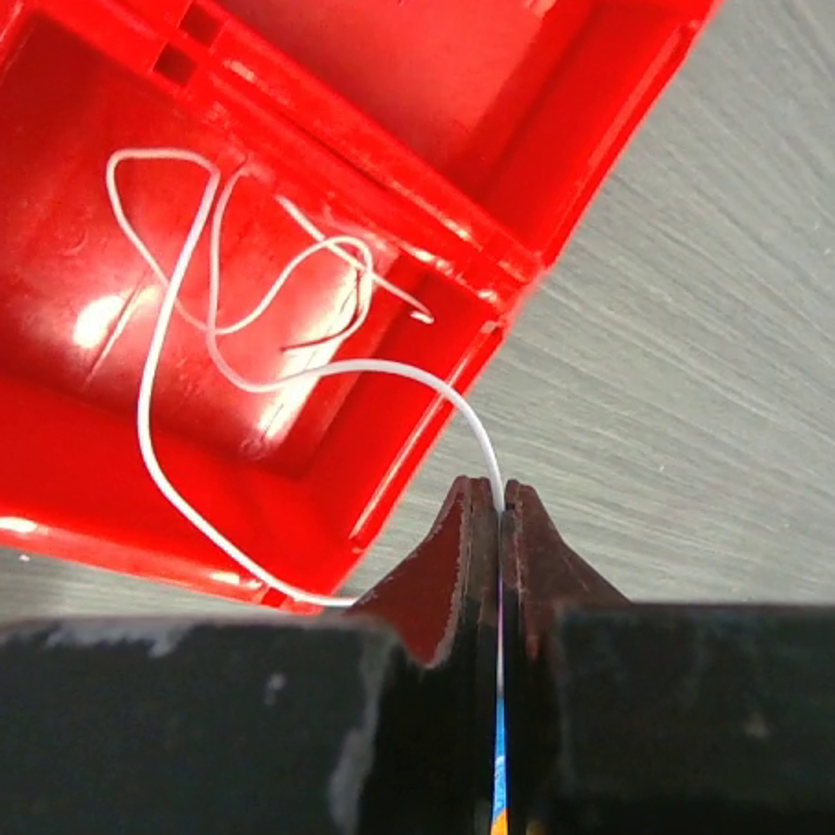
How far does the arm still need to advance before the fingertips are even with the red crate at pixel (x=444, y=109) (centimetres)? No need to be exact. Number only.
17
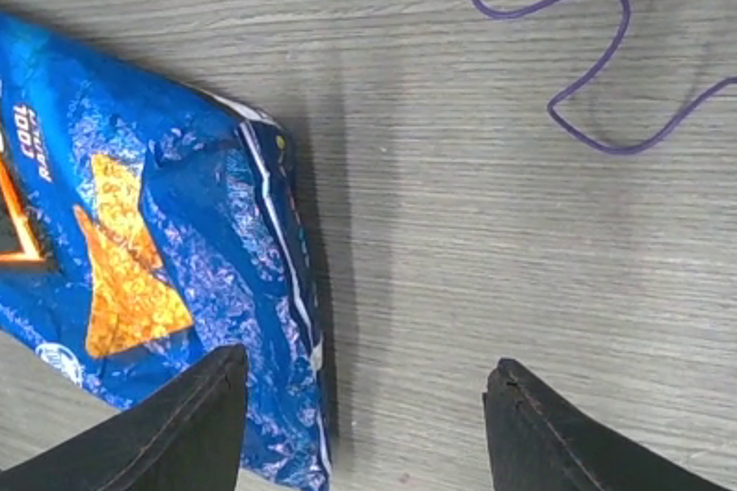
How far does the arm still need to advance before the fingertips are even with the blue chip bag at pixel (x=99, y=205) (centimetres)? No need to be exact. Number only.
15
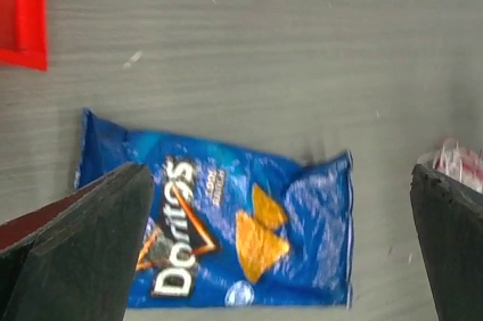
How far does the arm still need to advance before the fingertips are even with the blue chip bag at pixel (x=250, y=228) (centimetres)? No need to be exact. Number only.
13
